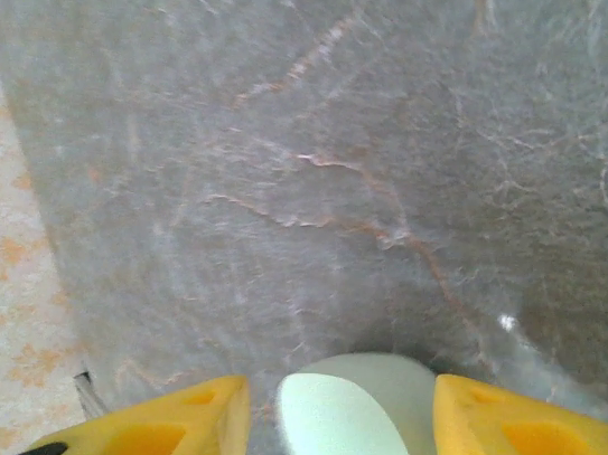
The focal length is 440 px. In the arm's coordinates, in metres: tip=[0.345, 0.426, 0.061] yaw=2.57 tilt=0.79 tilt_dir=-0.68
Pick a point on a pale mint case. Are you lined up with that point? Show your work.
Pale mint case: at (347, 425)
Where the gripper would land if lowered straight down: (433, 330)
Gap right in the picture ≈ -0.007 m
Gap up in the picture ≈ -0.019 m
Picture right, in the arm's axes = (cos(yaw), sin(yaw)) = (cos(2.57), sin(2.57)) = (-0.841, 0.541)
Picture up, in the arm's axes = (-sin(yaw), cos(yaw)) = (-0.541, -0.841)
Move = gap right × picture right + gap up × picture up = -0.007 × (-0.841, 0.541) + (-0.019) × (-0.541, -0.841) = (0.016, 0.012) m
Goal = tip + move = (0.345, 0.426) + (0.016, 0.012) = (0.361, 0.438) m
Distance to move = √(0.016² + 0.012²) = 0.02000 m
Lined up (within 0.02 m)? 0.02000 ≥ 0.02, so no
